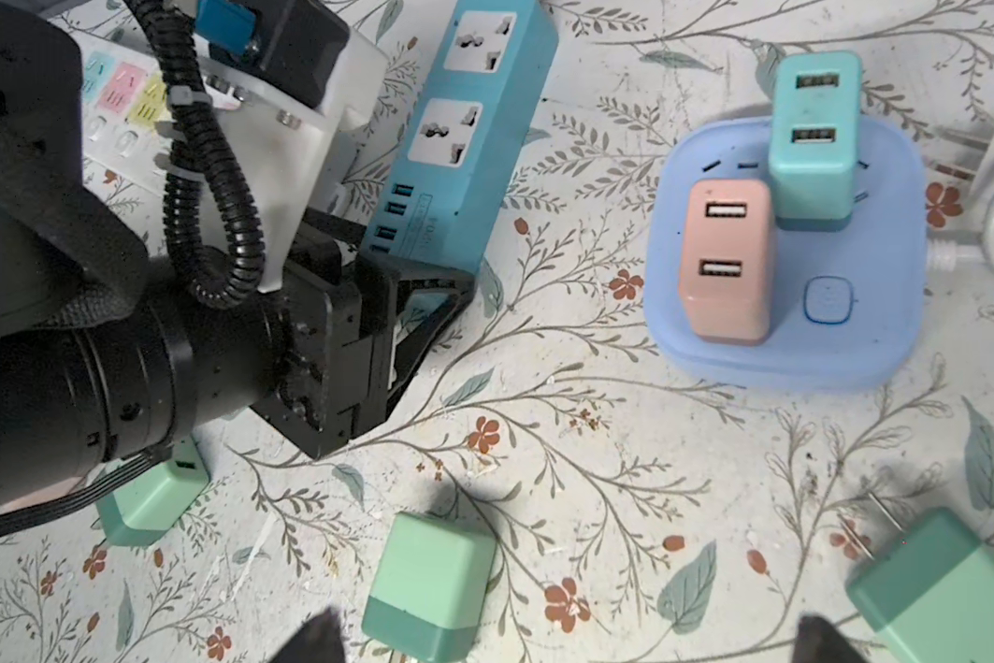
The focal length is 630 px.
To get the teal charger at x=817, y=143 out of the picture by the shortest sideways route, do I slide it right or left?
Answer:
right
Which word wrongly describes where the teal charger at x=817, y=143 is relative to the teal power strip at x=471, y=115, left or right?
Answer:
left
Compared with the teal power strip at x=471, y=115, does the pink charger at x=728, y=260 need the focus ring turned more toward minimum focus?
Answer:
yes
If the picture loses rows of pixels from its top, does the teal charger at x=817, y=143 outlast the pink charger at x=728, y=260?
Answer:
no
